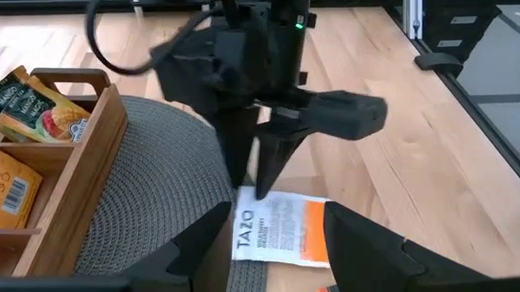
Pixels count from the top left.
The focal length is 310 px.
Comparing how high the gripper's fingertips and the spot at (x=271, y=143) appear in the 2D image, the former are lower.
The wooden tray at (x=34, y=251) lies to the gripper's left.
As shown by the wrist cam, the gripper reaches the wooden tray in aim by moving down.
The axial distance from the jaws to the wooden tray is 6.4 cm.
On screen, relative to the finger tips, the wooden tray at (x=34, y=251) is lower.
